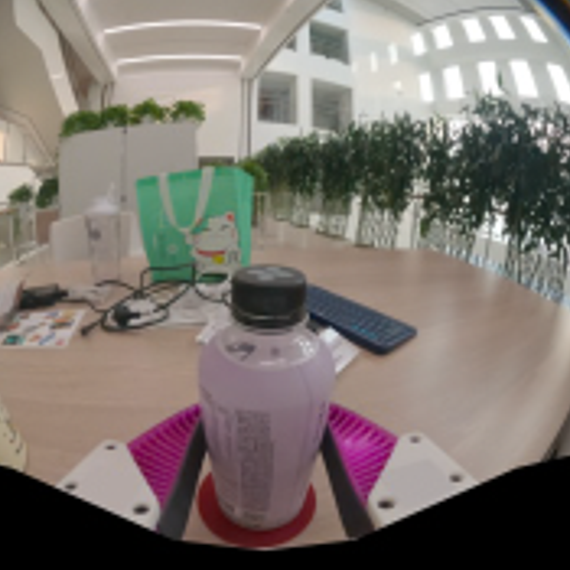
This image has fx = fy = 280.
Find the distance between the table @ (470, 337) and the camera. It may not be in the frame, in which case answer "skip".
About 440 mm

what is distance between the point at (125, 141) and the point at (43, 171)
About 4608 mm

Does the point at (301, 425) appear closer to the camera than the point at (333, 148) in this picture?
Yep

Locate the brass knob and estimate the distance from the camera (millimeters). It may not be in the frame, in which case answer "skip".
skip

